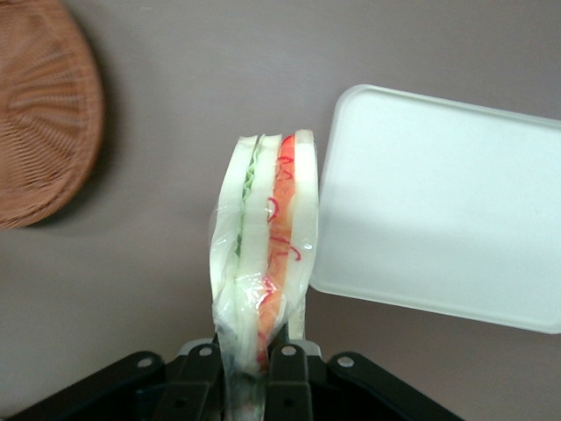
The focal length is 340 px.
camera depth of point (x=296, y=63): 0.40 m
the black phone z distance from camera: not found
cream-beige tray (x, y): (x=447, y=211)
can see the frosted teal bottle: no
